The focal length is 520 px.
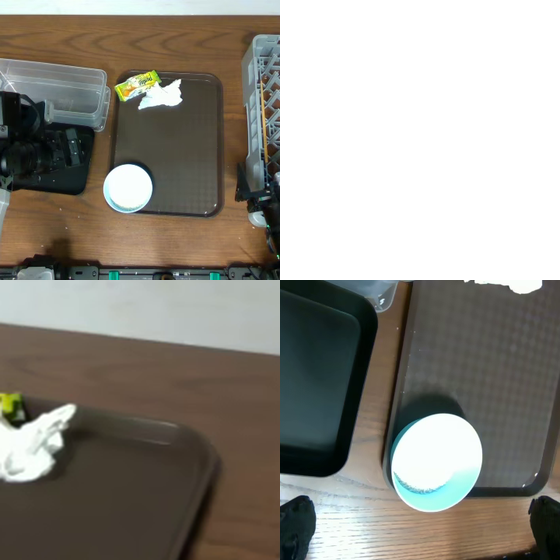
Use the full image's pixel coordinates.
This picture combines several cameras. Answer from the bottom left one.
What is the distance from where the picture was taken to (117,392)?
1.704 ft

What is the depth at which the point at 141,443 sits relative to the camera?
43.7 centimetres

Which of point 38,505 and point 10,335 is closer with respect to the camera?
point 38,505

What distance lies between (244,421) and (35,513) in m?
0.206

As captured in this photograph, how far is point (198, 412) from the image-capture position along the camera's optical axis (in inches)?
19.12

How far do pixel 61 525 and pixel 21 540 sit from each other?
0.027m

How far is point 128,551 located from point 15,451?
124mm

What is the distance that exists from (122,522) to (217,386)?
0.221m

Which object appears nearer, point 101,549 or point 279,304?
point 101,549

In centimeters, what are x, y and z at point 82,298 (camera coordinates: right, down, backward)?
(-6.6, -14.7, -63.3)

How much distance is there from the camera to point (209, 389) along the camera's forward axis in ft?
1.718

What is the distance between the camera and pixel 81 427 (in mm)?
460

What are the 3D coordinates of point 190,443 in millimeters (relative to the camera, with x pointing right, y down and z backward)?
(43, 20, -426)

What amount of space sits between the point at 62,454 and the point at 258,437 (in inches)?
6.61

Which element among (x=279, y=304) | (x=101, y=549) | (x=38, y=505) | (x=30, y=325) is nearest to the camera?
(x=101, y=549)

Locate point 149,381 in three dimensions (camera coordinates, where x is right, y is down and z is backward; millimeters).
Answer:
(12, -40, -539)

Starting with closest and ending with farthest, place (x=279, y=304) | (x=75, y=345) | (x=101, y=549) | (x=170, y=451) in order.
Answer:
(x=101, y=549), (x=170, y=451), (x=279, y=304), (x=75, y=345)

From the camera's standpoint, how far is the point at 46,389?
52.8 centimetres

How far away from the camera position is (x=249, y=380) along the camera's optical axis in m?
0.540

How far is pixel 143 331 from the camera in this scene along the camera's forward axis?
63.1 centimetres

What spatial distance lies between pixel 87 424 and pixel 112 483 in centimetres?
8.3

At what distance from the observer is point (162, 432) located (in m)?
0.438

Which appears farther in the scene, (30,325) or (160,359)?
(30,325)
